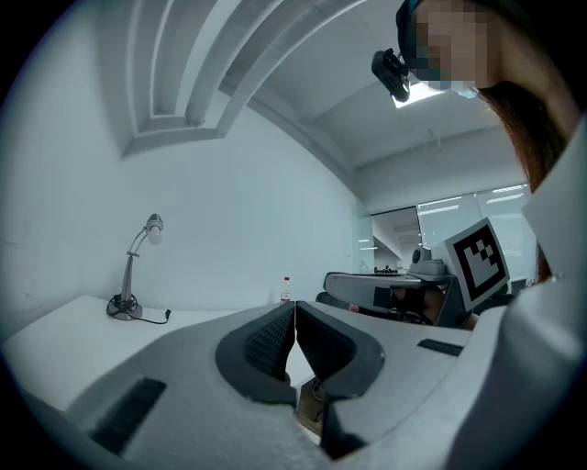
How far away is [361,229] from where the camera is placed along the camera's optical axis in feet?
7.16

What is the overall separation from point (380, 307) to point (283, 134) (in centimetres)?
160.4

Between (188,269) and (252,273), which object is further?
(252,273)

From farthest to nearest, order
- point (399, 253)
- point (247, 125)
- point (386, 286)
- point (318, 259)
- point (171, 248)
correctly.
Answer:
point (399, 253) → point (318, 259) → point (247, 125) → point (171, 248) → point (386, 286)

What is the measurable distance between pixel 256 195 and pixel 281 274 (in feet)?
1.99

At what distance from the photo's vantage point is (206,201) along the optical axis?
72.2 cm

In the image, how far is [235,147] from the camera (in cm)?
87.4

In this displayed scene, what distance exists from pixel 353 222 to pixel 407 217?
1588 mm

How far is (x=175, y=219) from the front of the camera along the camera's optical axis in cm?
59.7

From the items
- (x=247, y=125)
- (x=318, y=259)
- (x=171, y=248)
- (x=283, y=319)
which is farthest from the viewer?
(x=318, y=259)

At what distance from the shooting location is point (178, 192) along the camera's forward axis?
0.61 m

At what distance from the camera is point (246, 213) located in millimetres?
890

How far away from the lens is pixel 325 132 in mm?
2139

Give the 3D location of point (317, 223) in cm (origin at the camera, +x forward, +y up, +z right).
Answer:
(141.3, 11.5, 24.4)

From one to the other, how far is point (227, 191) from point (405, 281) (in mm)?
943

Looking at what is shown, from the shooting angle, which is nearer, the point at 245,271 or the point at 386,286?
the point at 386,286

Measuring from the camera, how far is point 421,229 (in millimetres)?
1853

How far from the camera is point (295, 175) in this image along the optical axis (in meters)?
1.28

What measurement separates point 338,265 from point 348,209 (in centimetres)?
90.2

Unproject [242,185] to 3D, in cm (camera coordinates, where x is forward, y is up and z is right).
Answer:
(89.2, 33.6, -35.4)

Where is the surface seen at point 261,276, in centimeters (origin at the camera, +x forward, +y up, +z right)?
(90.9, -28.8, -22.0)

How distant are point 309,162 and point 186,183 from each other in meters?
1.27
